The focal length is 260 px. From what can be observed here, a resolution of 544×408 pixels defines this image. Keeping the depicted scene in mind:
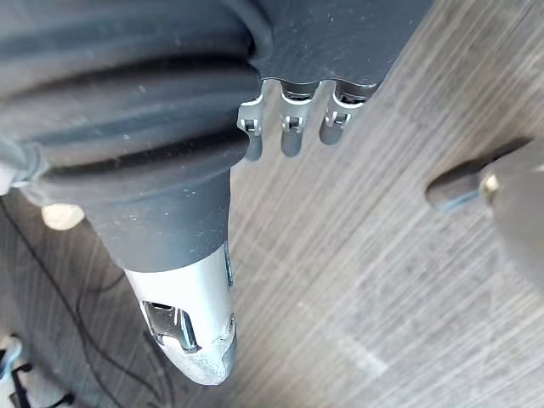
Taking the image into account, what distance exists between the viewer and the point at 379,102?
52.2 cm

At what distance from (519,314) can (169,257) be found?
0.759 metres

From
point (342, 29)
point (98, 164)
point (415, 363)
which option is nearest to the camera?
point (98, 164)

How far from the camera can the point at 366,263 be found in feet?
2.040

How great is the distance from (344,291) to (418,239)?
218 millimetres

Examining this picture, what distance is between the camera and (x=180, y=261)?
0.076 metres

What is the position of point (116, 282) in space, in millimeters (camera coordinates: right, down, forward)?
(-564, 263, 977)

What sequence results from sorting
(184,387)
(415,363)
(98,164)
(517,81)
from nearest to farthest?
(98,164) < (517,81) < (415,363) < (184,387)

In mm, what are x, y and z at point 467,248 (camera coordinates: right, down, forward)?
(424, 74, 538)

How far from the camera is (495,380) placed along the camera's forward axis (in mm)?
587

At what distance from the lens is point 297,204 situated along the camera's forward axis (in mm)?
642

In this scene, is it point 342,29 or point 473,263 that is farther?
point 473,263

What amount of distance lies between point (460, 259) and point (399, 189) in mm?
198

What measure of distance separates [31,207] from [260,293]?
3.408 ft

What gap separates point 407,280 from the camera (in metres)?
0.599

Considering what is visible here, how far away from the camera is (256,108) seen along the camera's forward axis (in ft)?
0.478

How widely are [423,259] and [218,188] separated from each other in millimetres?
637

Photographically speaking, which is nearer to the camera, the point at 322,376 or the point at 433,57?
the point at 433,57

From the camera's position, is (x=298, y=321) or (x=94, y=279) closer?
(x=298, y=321)

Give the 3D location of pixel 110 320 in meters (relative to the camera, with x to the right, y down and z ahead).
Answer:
(-0.640, 0.443, 1.059)

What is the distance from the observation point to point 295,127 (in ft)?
0.613

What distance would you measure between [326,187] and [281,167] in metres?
0.120

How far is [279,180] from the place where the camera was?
0.643 metres
